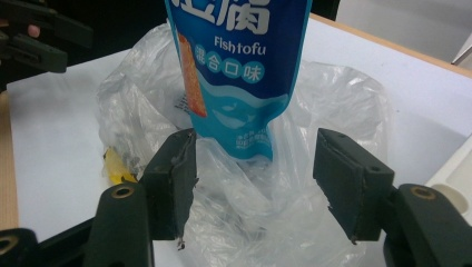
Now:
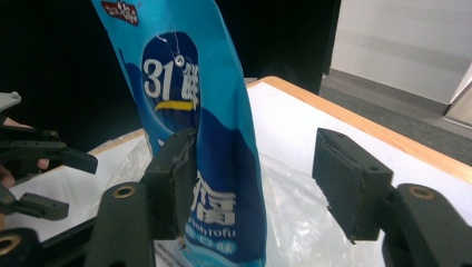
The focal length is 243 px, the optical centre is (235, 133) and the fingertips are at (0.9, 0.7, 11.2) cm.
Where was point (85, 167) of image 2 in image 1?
[80, 40]
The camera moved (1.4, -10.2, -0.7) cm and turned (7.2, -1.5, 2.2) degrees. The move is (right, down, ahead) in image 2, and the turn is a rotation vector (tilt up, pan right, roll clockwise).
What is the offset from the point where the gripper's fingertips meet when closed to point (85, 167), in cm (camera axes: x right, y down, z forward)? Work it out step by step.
In image 1: (80, 40)
Lens distortion: small
Corrected for the turn = (80, 40) rotated by (-7.2, 1.5, -2.2) degrees = (92, 80)
Shift in y = 80 - 167 = -87 px
Pixels from centre = 80 - 133 = -53 px
Depth = (focal length * move down - pixels from centre * move ahead) / shift = (243 * (-10.2) - (-53) * (-0.7)) / (-87) = (-2478.6 - 37.1) / (-87) = -2515.7 / (-87) = 28.9 cm
Right of the camera ~ -18.0 cm
Down from the camera ~ 4.1 cm
Offset = (right, down, depth) - fingertips = (-18.0, 4.1, 28.9) - (0.9, 0.7, 11.2) = (-18.9, 3.4, 17.7) cm
Between the fingers? no
